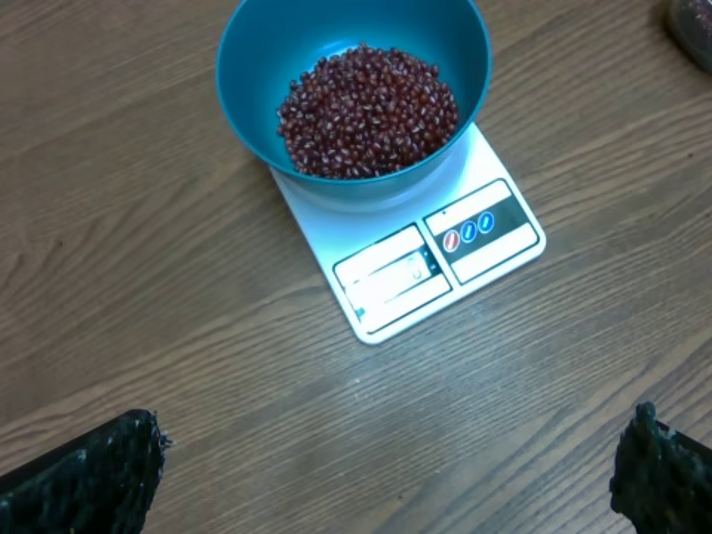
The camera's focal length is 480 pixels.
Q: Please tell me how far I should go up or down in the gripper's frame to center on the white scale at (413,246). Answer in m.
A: Down by 0.066 metres.
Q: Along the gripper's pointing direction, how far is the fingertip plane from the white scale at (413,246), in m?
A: 0.245 metres.
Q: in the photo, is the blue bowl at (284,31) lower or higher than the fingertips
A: Higher.
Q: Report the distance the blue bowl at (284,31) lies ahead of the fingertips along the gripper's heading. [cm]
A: 30.2 centimetres.
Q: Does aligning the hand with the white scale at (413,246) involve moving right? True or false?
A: True.
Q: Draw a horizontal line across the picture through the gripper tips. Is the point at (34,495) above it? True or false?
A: False.
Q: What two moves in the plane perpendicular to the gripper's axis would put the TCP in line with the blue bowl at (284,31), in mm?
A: Left by 78 millimetres / up by 73 millimetres.
